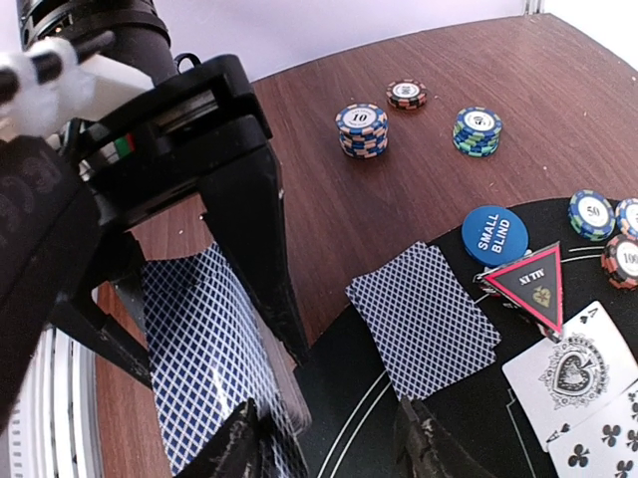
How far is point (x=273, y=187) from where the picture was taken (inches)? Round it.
It's 3 in away.
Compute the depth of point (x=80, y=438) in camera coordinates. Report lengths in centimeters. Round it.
19 cm or so.
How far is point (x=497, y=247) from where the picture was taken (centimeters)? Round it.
The camera is 21 cm from point (x=497, y=247).
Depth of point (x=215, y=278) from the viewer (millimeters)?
That's 115 mm.
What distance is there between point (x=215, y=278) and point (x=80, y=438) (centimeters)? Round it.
Best guess: 23 cm.
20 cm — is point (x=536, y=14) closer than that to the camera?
no
